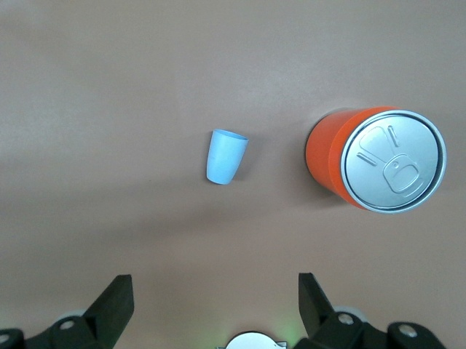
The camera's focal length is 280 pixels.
How broad is the grey lid (mm)?

Probably around 168 millimeters.

How far into the scene is the grey lid, counting from the camera (mm)?

Looks like 441 millimeters.

What's the straight distance from the small light-blue tapered plastic cup @ [227, 149] over to the grey lid @ [394, 158] (mm)?

It comes to 300 millimeters.

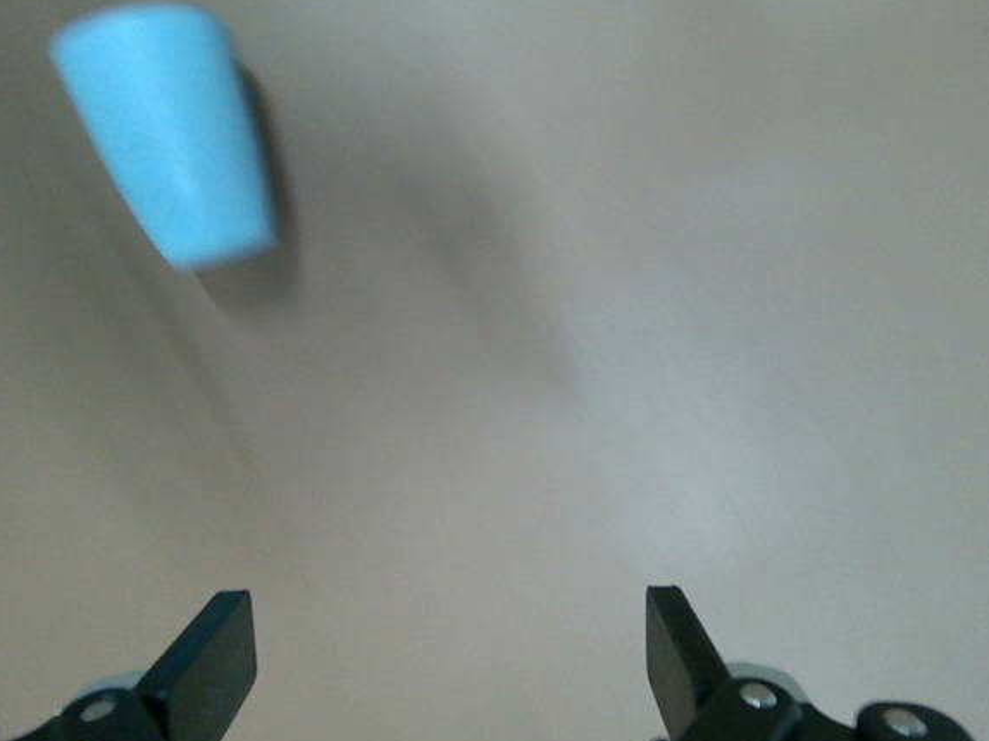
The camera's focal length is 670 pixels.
How broad is the small light-blue tapered plastic cup (mm)?

Probably around 70 millimeters.

How far into the scene is the small light-blue tapered plastic cup, counting from the camera (mm)?

Looks like 285 millimeters.

